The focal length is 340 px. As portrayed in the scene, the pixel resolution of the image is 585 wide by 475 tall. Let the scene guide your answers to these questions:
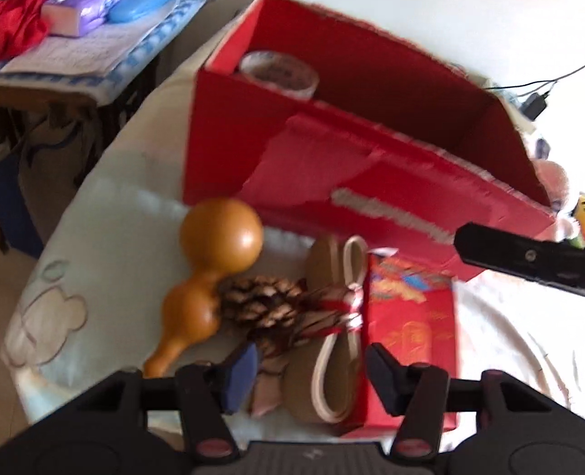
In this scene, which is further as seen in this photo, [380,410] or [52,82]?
[52,82]

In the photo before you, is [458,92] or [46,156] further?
[46,156]

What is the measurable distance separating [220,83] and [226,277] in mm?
122

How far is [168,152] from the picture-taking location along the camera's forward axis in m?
0.294

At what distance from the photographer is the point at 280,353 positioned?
22.4 cm

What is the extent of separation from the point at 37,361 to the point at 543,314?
527 millimetres

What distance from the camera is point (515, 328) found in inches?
12.18

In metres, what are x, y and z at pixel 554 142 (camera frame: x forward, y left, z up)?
(0.736, -0.744, 0.298)

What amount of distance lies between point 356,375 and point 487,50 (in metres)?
0.789

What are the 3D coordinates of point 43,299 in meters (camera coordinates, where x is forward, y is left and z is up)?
(0.194, 0.182, -0.040)

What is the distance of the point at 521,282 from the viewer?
35.5cm

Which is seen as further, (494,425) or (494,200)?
(494,200)

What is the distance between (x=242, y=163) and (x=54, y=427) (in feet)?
0.638

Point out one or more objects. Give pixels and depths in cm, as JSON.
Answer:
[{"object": "red box", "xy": [351, 164], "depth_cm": 21.2}]

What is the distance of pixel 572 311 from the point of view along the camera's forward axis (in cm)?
36.9

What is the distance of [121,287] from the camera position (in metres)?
0.220

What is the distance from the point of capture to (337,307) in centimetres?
21.6

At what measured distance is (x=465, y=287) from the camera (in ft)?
1.045
